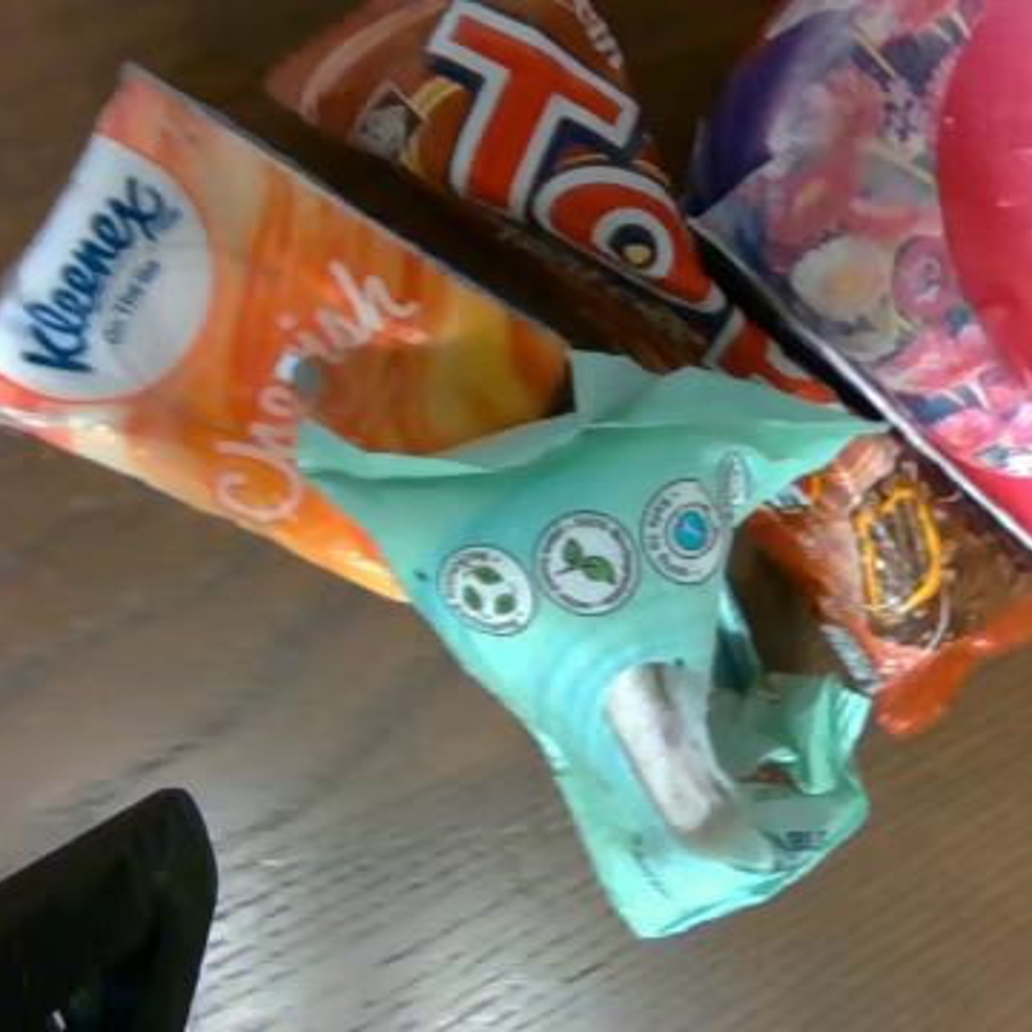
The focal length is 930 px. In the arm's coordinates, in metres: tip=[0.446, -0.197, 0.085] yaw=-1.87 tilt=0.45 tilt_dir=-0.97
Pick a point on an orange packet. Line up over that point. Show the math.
Orange packet: at (202, 273)
Going straight down, the gripper lands at: (570, 725)
Gap right in the image ≈ -0.049 m
Gap up in the image ≈ 0.065 m
Image right, in the arm's axes = (cos(yaw), sin(yaw)) = (cos(-1.87), sin(-1.87)) = (-0.295, -0.956)
Image up, in the arm's axes = (-sin(yaw), cos(yaw)) = (0.956, -0.295)
Move = gap right * image right + gap up * image up = -0.049 * (-0.295, -0.956) + 0.065 * (0.956, -0.295) = (0.077, 0.028) m
New position = tip + move = (0.446, -0.197) + (0.077, 0.028) = (0.523, -0.169) m
Distance to move = sqrt(0.077^2 + 0.028^2) = 0.082 m
Lined up before the move (within 0.02 m)? 0.082 >= 0.02, so no
